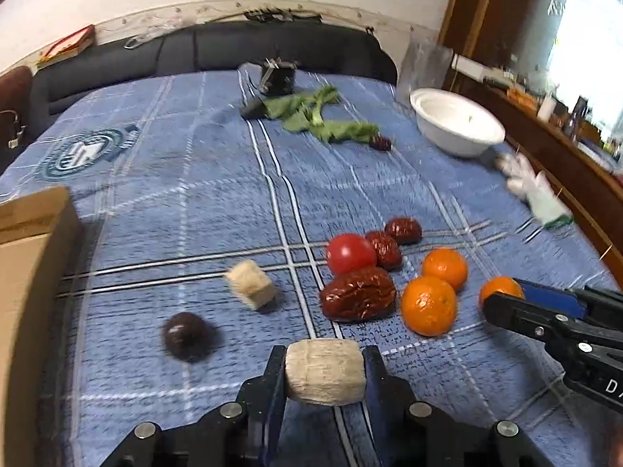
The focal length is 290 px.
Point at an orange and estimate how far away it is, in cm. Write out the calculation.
Location: (428, 300)
Opposite edges: (428, 276), (428, 336)
Span in pixels = 336 - 276 = 60 px
Real span ≈ 3.5 cm
Distance from the camera = focal length × real span / span in pixels = 290 × 3.5 / 60 = 16.9 cm
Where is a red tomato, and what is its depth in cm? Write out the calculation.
Location: (349, 253)
Opposite edges: (326, 258), (373, 246)
Span in pixels = √((373 - 326)² + (258 - 246)²) = 49 px
Real span ≈ 3.1 cm
Distance from the camera = focal length × real span / span in pixels = 290 × 3.1 / 49 = 18.3 cm
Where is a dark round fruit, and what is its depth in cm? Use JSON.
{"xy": [186, 334], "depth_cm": 12.7}
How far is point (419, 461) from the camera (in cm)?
6.2
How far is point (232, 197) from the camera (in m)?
0.216
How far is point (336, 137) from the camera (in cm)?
30.4
